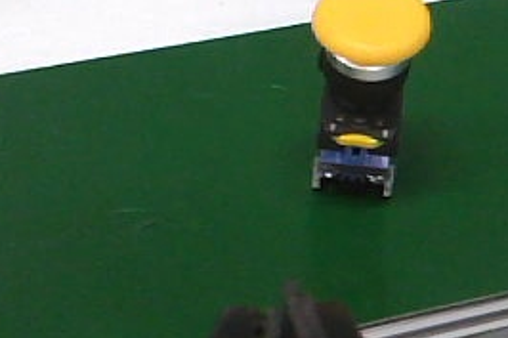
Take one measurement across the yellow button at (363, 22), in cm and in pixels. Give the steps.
Actual span ≈ 3.6 cm
Edges: (312, 22), (430, 22)
Span in pixels = 430 - 312 = 118 px
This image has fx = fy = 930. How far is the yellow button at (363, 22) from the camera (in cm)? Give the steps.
Distance from the camera = focal length * actual span / span in pixels = 930 * 3.6 / 118 = 28.4 cm
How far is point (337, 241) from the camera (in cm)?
33.2
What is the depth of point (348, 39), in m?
0.285
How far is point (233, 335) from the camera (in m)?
0.108
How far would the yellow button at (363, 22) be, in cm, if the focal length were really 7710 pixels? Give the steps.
Distance from the camera = focal length * actual span / span in pixels = 7710 * 3.6 / 118 = 235.2 cm
